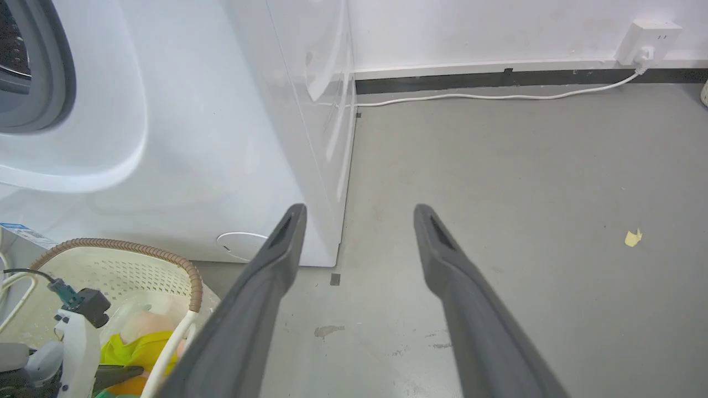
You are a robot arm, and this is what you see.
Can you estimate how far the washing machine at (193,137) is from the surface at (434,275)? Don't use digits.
Twenty-three centimetres.
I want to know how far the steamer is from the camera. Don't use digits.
Not in the image.
